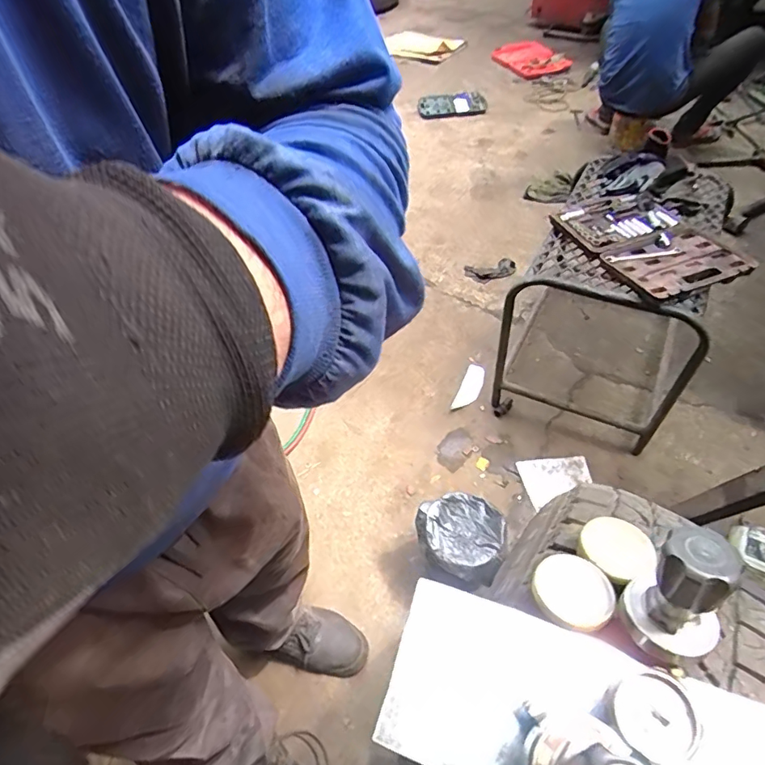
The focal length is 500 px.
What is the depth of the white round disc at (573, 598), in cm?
46.0
